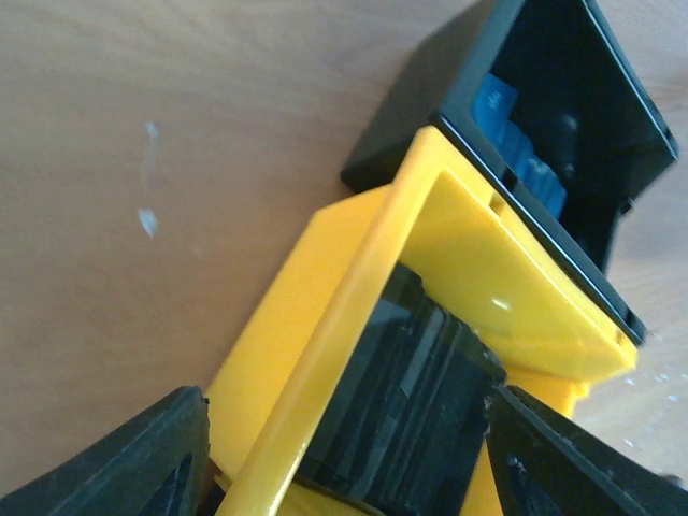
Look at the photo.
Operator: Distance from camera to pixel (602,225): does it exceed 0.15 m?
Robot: yes
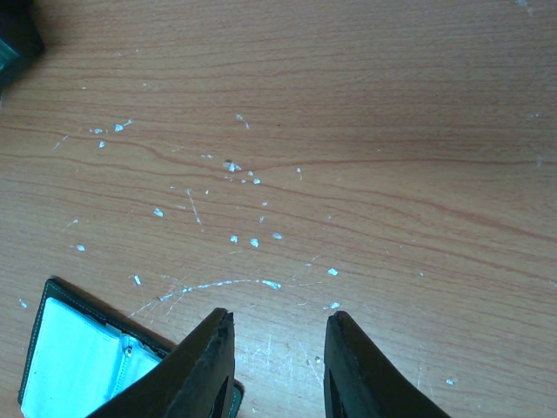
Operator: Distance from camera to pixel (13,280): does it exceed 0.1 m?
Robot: yes
